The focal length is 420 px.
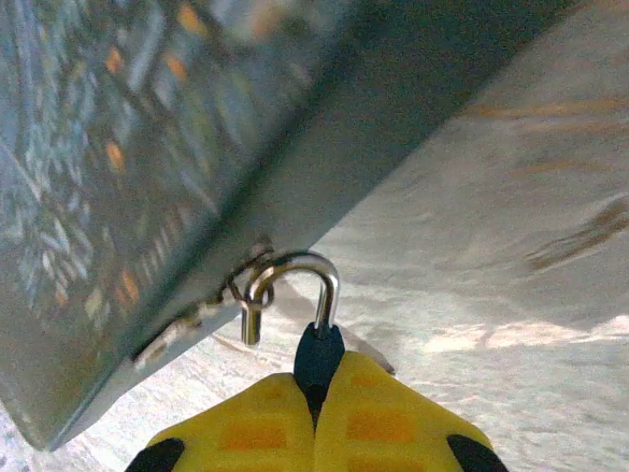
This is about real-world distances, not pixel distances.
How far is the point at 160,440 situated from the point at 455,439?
45mm

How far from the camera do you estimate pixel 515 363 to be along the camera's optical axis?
0.352 ft

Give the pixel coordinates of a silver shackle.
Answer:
(297, 269)

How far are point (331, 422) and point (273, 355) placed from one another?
98 mm

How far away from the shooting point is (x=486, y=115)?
9.2 centimetres

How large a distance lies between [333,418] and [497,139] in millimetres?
67

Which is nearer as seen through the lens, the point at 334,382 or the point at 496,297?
the point at 334,382

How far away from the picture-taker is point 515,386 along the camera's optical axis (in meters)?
0.109

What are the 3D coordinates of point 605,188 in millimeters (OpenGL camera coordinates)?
(58, 10, -84)

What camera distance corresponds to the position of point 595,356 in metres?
0.096

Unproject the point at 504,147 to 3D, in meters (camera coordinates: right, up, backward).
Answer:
(0.042, 0.019, -0.092)

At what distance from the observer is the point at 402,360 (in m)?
0.128

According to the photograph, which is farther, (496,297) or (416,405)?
(496,297)

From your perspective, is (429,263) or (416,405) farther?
(429,263)

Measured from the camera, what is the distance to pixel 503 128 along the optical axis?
91mm

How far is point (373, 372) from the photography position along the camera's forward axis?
87 mm

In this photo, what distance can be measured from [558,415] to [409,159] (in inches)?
2.92

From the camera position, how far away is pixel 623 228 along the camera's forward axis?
0.278 feet

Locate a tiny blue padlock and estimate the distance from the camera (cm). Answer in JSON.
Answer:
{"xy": [318, 357], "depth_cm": 9.4}
